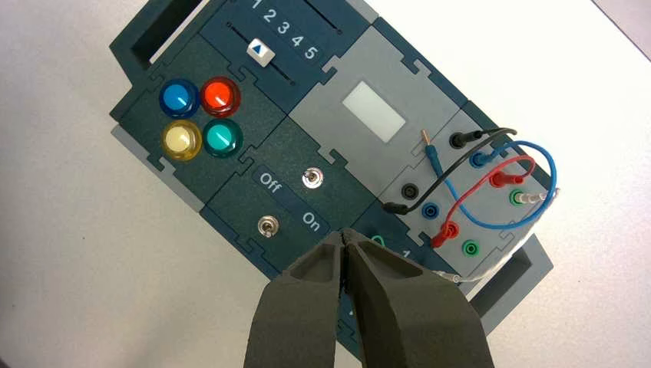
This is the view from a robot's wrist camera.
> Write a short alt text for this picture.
Gripper above a board of buttons, switches and cables
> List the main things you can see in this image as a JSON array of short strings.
["task board", "round colored buttons", "slider", "toggle switches", "blank rectangular screen", "cables", "colored sockets", "gripper fingers", "pale tabletop"]
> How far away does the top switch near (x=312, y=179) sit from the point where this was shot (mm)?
263
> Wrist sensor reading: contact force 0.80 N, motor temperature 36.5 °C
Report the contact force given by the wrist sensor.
0.80 N
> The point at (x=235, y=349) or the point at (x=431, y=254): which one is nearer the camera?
point at (x=431, y=254)
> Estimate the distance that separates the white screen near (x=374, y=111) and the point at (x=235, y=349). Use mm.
294
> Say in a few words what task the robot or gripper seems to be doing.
Operating a modular task board
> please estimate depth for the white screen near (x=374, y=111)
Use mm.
262
